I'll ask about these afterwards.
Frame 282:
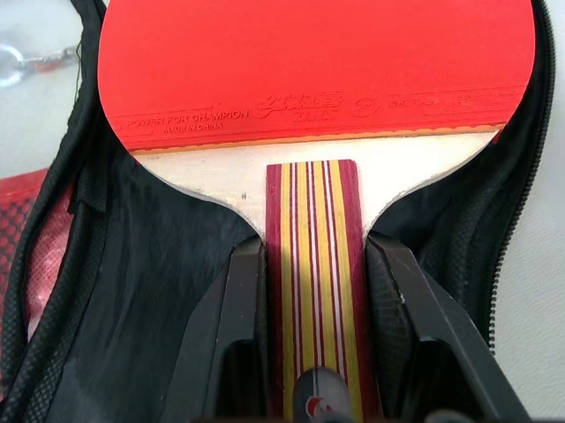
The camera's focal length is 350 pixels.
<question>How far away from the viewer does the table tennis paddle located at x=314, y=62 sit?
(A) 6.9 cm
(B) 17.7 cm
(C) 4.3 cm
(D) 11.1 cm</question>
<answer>D</answer>
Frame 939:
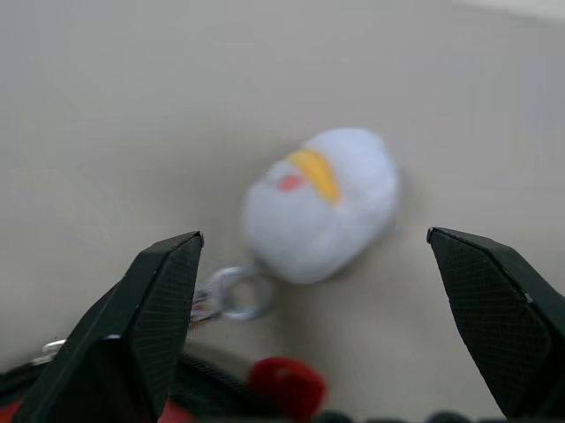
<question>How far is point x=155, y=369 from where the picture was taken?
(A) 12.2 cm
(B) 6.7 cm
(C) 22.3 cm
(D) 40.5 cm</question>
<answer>B</answer>
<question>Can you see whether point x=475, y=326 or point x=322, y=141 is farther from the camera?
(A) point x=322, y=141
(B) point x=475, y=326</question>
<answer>A</answer>
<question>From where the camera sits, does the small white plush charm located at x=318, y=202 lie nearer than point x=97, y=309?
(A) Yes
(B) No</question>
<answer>B</answer>
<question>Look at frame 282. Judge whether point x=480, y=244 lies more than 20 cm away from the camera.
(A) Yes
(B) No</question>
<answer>B</answer>
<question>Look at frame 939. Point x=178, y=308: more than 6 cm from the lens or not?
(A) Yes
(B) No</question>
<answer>A</answer>
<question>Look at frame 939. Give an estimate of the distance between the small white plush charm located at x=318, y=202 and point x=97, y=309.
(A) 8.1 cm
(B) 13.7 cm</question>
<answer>A</answer>
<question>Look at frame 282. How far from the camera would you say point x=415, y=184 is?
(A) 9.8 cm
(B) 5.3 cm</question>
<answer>A</answer>
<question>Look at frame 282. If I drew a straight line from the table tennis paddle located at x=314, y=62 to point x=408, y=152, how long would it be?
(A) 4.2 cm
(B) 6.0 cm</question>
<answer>A</answer>
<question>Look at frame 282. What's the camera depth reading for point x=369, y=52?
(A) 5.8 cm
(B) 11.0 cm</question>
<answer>B</answer>
